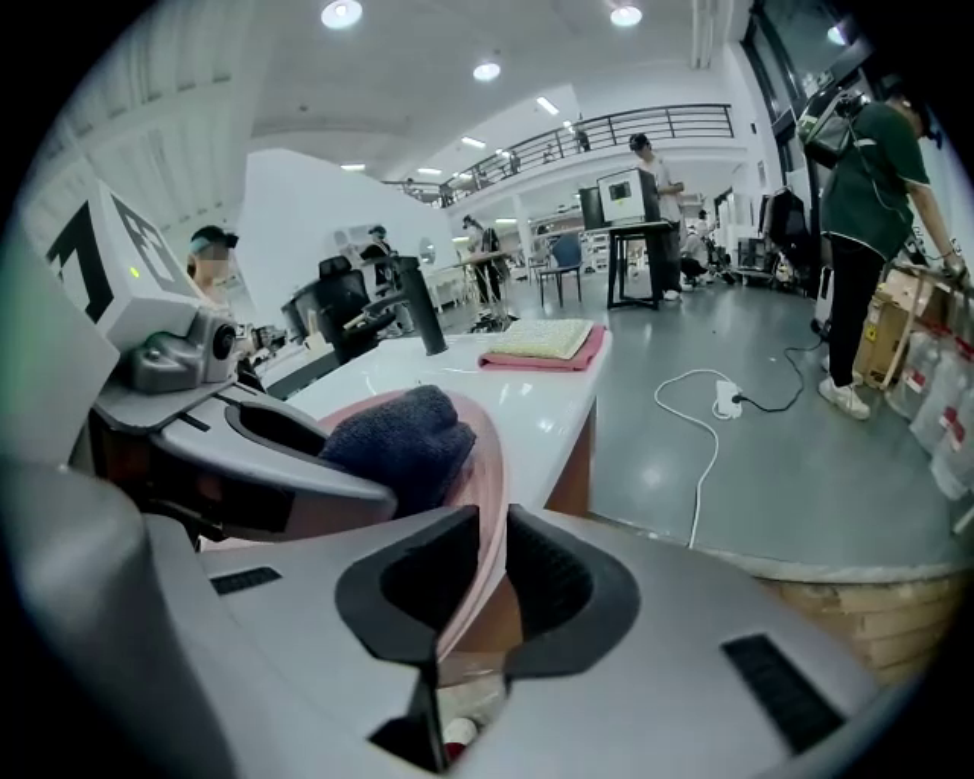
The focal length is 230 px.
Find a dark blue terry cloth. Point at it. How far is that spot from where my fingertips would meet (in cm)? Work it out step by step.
Where the fingertips would meet: pixel (479, 501), depth ~ 10.7 cm
Dark blue terry cloth: pixel (411, 445), depth ~ 11.6 cm
Ahead = object depth - fingertip depth = 11.6 - 10.7 = 0.9 cm
Right of the fingertips ~ -3.6 cm
Down from the fingertips ~ -2.6 cm
Straight-line distance = sqrt(ahead**2 + right**2 + down**2) = sqrt(0.9**2 + (-3.6)**2 + (-2.6)**2) = 4.5 cm
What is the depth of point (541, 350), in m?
0.27
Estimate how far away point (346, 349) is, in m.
1.80
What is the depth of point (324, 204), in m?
2.13
